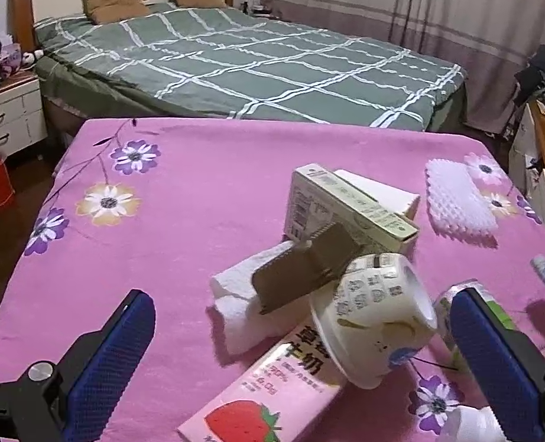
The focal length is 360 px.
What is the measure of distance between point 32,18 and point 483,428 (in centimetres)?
245.7

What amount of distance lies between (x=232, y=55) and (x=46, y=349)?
162.9 cm

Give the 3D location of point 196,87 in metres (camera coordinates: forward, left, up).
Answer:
(1.191, 0.271, 0.464)

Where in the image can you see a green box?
(349,213)

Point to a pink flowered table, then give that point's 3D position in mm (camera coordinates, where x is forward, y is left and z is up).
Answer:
[124, 255], at (317, 137, -33)

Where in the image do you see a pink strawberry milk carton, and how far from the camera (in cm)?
[260,414], 17.8 cm

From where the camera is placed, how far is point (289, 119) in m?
1.005

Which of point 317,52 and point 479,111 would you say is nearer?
point 317,52

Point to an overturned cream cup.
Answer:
(375,320)

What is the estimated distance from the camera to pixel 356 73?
151.5 centimetres

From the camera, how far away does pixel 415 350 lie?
0.201 m

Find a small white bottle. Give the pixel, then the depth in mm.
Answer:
[470, 441], 162 mm

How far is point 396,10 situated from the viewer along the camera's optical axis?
8.755ft

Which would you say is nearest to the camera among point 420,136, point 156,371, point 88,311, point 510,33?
point 156,371

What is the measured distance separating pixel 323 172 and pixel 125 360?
0.260 meters

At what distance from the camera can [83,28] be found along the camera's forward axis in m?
1.702

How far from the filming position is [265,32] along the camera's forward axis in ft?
7.144

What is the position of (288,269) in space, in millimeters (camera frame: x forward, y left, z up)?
(225, -10, -30)

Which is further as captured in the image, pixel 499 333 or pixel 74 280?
pixel 74 280

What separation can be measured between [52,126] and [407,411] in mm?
2056

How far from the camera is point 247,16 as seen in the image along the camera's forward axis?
2577 millimetres

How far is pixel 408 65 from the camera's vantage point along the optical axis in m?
1.789

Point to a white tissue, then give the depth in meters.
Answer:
[242,308], 0.254 meters
